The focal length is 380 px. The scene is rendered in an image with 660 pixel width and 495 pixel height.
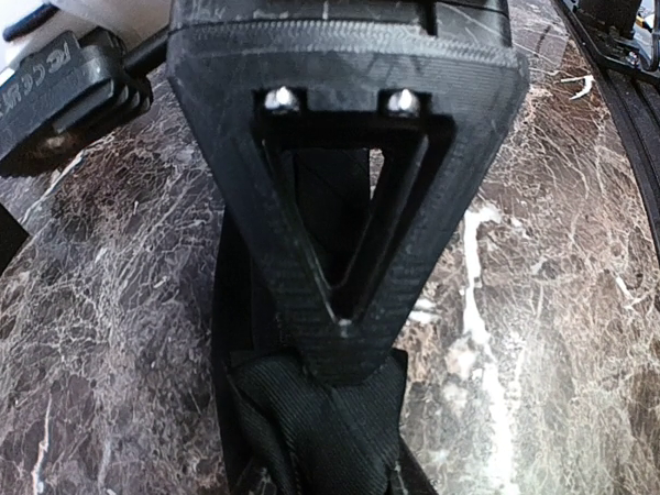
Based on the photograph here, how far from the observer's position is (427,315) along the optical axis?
12.9 centimetres

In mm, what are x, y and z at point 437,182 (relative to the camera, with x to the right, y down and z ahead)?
(20, -12, 68)

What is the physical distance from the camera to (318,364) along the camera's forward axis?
8.3 cm

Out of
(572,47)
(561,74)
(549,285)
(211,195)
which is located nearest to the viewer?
(549,285)

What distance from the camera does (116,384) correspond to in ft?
0.391

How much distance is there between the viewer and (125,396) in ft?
0.382

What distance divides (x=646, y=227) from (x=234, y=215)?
191 millimetres

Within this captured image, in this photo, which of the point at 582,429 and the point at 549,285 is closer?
the point at 582,429

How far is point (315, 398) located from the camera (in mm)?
81

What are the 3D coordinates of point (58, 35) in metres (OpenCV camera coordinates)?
(-0.070, -0.055, 0.069)

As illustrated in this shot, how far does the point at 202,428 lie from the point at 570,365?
0.426 feet

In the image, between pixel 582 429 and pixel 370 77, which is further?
pixel 582 429

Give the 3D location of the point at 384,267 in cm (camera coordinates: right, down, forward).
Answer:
(1.1, 0.4, 7.7)

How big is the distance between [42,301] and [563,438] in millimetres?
222

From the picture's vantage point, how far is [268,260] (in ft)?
0.240

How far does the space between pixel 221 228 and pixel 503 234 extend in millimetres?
118

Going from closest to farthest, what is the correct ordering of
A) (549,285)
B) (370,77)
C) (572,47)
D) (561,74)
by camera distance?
1. (370,77)
2. (549,285)
3. (561,74)
4. (572,47)

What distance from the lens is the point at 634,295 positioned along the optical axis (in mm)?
124

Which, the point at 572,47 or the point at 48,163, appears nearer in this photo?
the point at 48,163

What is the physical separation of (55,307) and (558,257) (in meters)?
0.221

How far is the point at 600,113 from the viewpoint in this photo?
0.194 meters

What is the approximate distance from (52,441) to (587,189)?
0.264 metres

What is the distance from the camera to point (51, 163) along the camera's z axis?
0.102 metres
